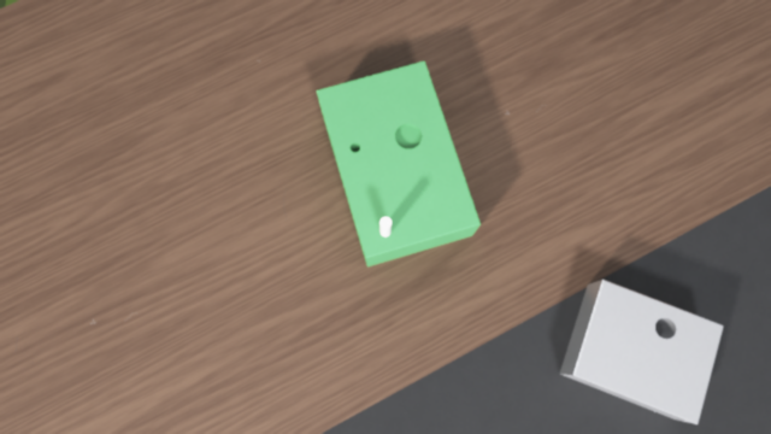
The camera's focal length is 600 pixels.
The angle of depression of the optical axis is 77 degrees.
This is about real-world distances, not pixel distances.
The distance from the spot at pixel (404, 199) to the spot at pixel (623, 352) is 0.13 metres.
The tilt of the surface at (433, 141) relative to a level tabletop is 0 degrees.
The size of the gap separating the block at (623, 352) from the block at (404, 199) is 0.07 metres.
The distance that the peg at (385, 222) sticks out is 0.02 metres.
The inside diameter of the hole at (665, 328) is 0.01 metres.
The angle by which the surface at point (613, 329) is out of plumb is 90 degrees.
